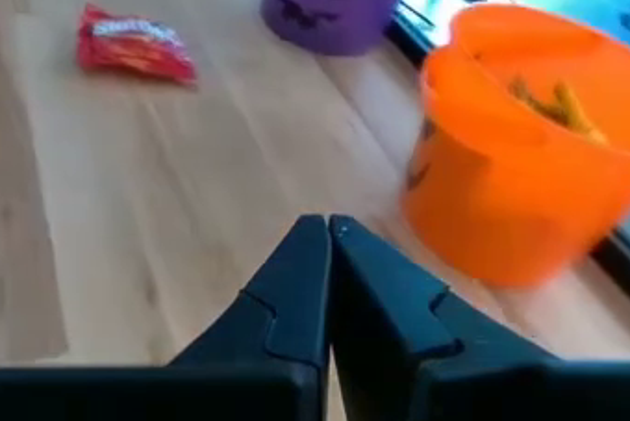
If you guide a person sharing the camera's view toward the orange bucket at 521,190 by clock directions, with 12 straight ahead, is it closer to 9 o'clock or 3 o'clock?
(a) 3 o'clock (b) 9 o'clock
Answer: (a) 3 o'clock
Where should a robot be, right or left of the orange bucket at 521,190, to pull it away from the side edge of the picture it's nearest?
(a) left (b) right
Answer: (a) left
